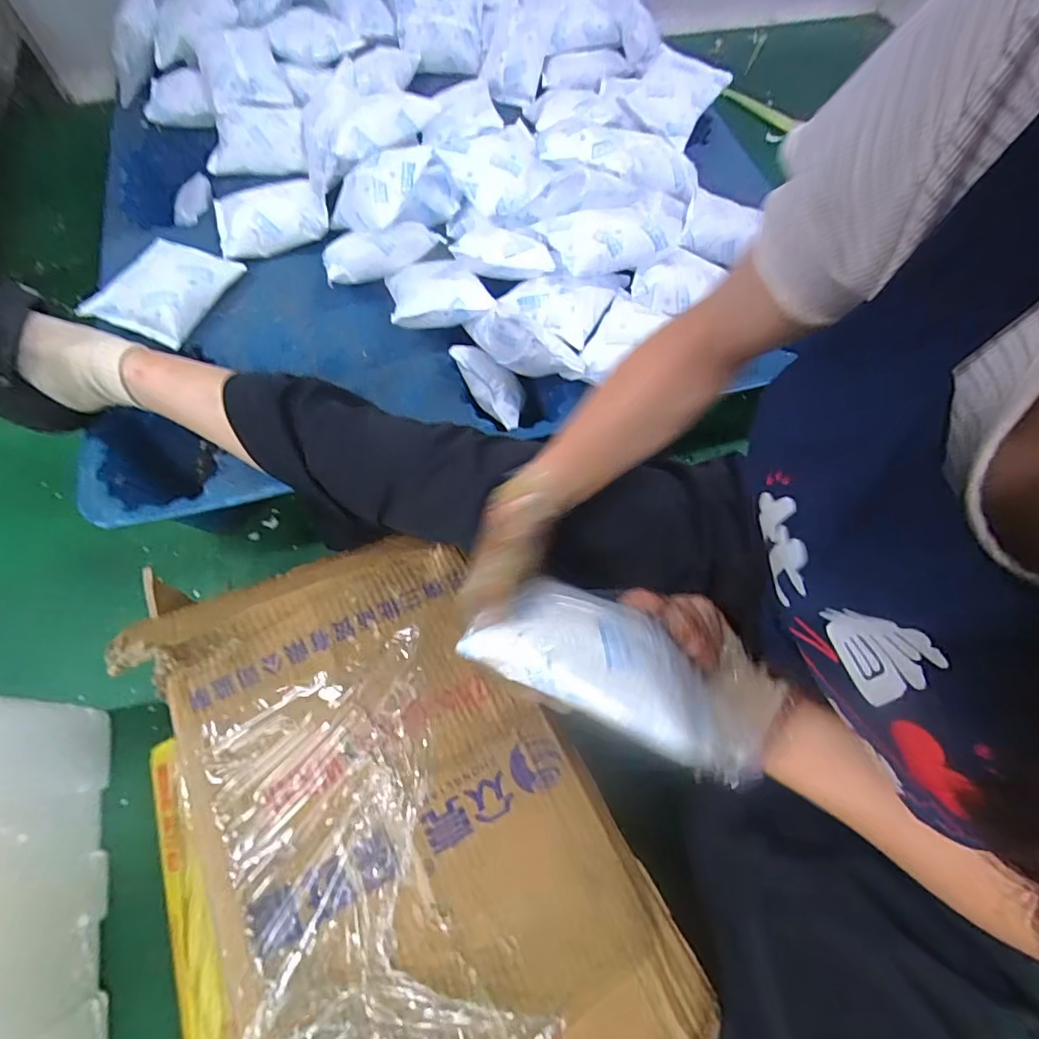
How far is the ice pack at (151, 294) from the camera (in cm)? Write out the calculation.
Opposite edges: (77, 314), (246, 268)
Physical size ≈ 22.1 cm
Size in the image = √((246 - 77)² + (314 - 268)²) = 175 px
Focal length ≈ 510 px
Depth = focal length · physical size / size in the image = 510 · 22.1 / 175 = 64.4 cm
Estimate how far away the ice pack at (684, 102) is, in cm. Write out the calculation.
Opposite edges: (699, 60), (649, 131)
Physical size ≈ 13.3 cm
Size in the image = √((699 - 649)² + (131 - 60)²) = 87 px
Depth = focal length · physical size / size in the image = 510 · 13.3 / 87 = 78.0 cm
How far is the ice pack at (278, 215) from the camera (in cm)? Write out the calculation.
Opposite edges: (218, 233), (326, 205)
Physical size ≈ 15.7 cm
Size in the image = √((326 - 218)² + (233 - 205)²) = 112 px
Depth = focal length · physical size / size in the image = 510 · 15.7 / 112 = 71.5 cm
